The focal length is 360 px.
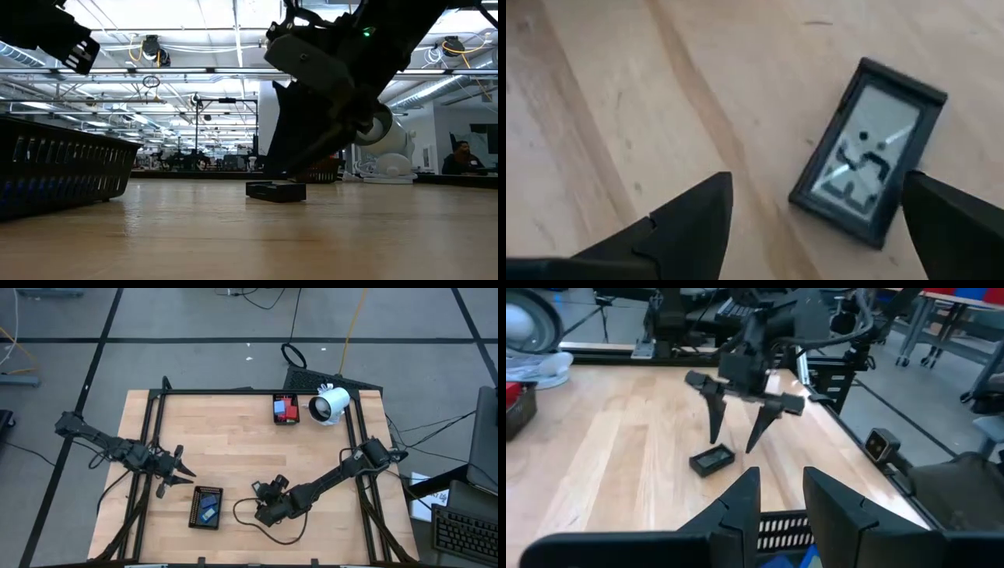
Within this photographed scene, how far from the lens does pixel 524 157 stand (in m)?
0.143

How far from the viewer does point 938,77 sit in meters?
0.141

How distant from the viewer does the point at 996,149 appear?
0.430 feet

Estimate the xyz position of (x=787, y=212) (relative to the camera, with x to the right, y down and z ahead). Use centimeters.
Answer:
(1.2, 2.6, 13.0)

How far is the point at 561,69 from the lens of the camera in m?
0.153

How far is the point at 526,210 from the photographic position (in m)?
0.137

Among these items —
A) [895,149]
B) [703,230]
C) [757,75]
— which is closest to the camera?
[703,230]

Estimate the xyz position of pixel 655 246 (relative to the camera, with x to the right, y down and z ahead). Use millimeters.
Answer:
(-17, 18, 63)

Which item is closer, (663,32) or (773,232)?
(773,232)

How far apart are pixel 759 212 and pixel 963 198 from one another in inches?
2.78

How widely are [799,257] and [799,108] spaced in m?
0.056

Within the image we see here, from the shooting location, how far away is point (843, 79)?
0.472ft

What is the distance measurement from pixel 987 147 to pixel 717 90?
0.110m

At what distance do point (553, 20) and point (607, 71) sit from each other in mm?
38

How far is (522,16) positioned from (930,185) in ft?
0.584

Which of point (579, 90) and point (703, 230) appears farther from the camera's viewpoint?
point (579, 90)

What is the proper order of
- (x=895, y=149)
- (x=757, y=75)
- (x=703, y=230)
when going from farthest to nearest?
(x=757, y=75) > (x=895, y=149) > (x=703, y=230)

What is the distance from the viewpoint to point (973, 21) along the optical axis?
0.148m

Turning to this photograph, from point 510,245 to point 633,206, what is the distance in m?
0.044

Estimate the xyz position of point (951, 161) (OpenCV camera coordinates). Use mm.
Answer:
(76, 9, 131)

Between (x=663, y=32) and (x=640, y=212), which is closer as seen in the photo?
(x=640, y=212)

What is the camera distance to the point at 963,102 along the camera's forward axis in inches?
5.41

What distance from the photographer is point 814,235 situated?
12.7cm
